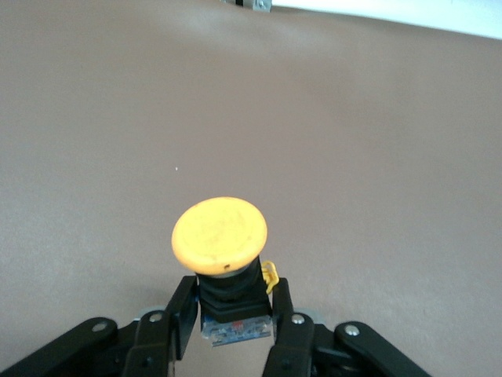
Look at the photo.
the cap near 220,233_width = 3.8 centimetres.
